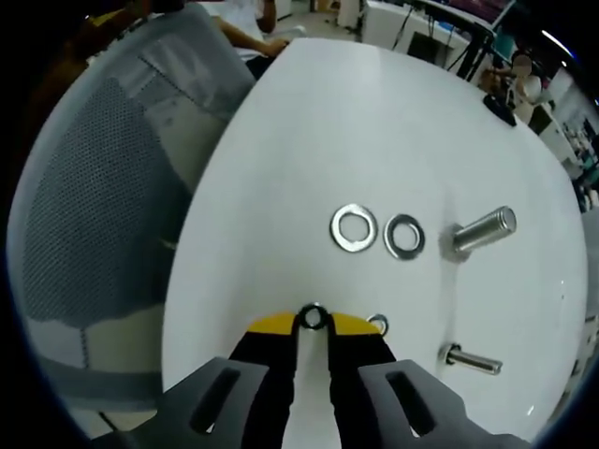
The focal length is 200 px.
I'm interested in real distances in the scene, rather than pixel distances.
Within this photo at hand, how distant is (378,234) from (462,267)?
3.32 inches

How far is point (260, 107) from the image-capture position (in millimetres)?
186

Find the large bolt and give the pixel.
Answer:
[484,231]

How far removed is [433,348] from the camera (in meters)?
0.11

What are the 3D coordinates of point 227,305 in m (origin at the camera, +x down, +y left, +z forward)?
(0.053, 0.055, 0.124)

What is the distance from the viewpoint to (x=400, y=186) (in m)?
0.15

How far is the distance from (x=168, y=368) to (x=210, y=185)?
16.4 cm

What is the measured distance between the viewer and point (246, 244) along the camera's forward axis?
137 mm

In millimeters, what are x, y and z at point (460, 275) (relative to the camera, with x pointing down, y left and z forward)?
(38, -127, 125)

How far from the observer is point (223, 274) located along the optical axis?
5.14 inches

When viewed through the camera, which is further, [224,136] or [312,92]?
[312,92]

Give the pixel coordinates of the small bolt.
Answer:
[473, 359]

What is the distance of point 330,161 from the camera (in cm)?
15.9

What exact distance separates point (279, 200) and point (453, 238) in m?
0.14

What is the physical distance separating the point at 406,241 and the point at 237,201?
0.438ft

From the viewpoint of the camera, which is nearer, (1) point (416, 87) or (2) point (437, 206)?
(2) point (437, 206)

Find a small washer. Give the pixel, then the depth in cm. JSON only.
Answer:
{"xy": [312, 315], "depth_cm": 12.1}

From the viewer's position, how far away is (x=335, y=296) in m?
0.12

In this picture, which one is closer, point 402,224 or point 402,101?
point 402,224

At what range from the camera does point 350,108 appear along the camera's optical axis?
7.20 inches
